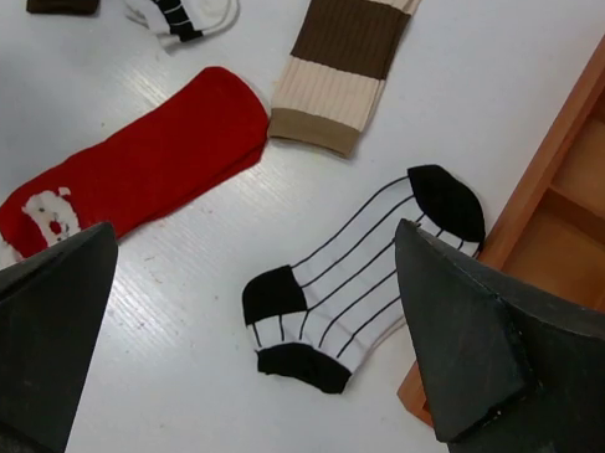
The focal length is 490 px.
If the camera panned right, would the wooden tray at column 573, row 233's distance from the centre of the view grow? -> no
If the wooden tray at column 573, row 233 is the target, which direction of camera turn would worsen the aim, right or left? -> left
